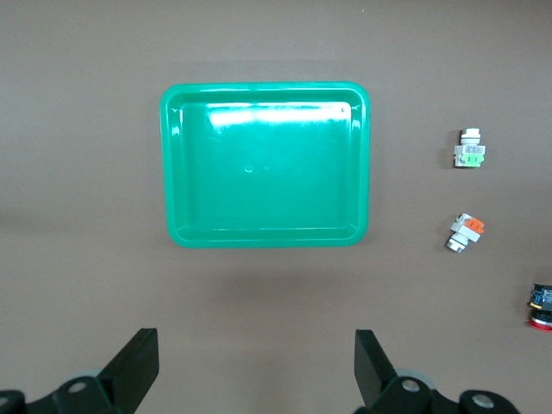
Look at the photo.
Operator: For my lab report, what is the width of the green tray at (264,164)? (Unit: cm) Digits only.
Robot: 33.0
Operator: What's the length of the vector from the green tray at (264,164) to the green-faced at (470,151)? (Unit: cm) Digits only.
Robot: 33.6
